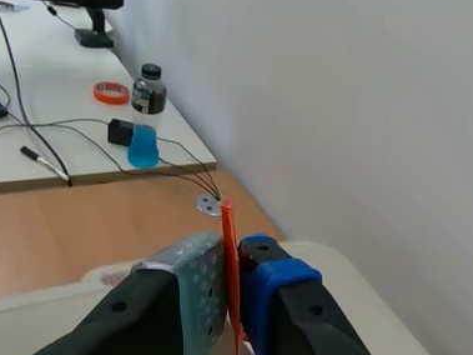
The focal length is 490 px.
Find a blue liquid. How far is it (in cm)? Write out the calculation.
Location: (142, 150)
Edges: (142, 125), (142, 166)
Size in the image = 166 - 125 = 41 px
Actual size ≈ 9.0 cm
Depth = focal length × actual size / size in the image = 490 × 9.0 / 41 = 107.6 cm
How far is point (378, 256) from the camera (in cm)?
82.3
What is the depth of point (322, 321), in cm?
8.8
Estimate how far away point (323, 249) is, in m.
0.695
